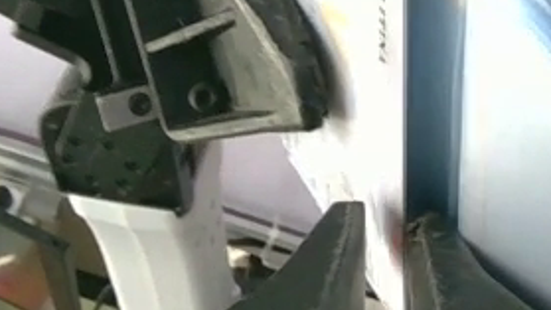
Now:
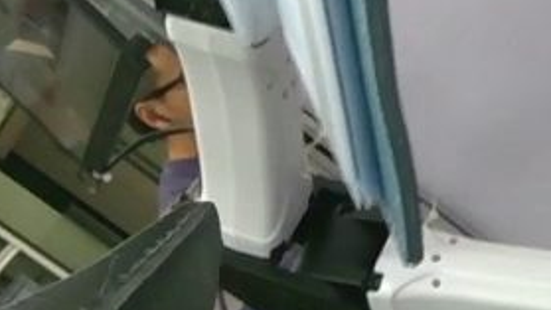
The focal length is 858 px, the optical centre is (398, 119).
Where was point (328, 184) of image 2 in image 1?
out of view
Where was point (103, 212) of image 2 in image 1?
hidden
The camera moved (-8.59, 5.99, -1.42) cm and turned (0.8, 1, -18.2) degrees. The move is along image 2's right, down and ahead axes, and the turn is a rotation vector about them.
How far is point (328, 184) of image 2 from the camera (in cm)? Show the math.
Same point in image 1: out of view, so can't triangulate
Depth ≈ 57.7 cm
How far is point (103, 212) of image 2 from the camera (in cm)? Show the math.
Same point in image 1: hidden, so can't triangulate
Depth ≈ 470.3 cm
